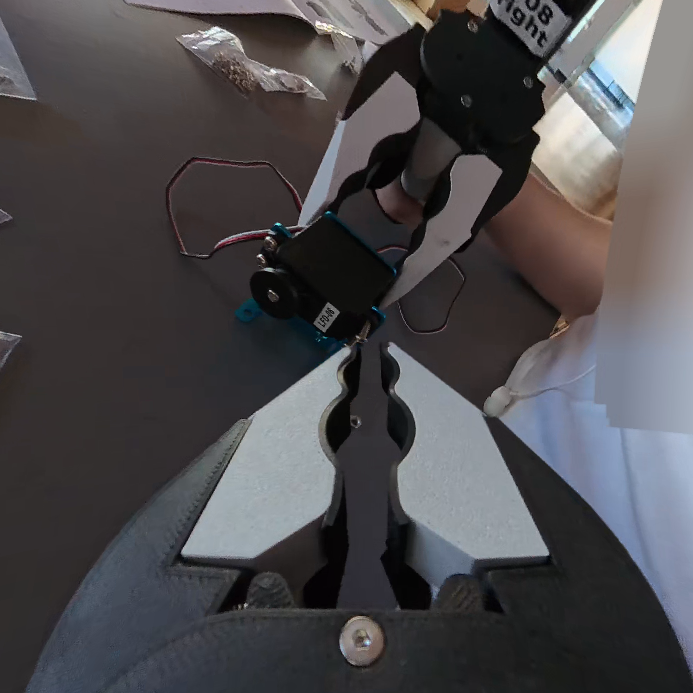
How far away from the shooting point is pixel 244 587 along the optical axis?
0.195ft

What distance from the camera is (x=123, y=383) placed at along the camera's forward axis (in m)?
0.157

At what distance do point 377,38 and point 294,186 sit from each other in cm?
37.7

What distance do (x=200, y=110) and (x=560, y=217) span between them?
11.28 inches

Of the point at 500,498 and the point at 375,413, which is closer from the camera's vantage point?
the point at 500,498

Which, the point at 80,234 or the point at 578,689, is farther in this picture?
the point at 80,234

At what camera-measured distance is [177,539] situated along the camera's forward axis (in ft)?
0.218

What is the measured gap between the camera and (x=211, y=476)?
0.080 meters

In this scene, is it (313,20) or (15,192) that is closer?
(15,192)

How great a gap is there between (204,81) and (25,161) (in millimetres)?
151

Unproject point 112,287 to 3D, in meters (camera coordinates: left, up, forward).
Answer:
(0.102, 0.024, 0.177)

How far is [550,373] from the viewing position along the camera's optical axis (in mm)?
234

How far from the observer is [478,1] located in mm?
5200

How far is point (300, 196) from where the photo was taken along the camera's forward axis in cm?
27.5

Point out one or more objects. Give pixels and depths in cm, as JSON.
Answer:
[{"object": "small screw", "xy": [363, 333], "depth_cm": 15.7}, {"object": "servo", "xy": [328, 273], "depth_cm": 15.2}]

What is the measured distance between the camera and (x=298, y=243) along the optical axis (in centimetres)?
15.3

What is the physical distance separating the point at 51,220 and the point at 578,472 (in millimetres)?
272

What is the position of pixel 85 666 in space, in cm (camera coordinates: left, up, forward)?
(3.6, -4.4, 5.0)
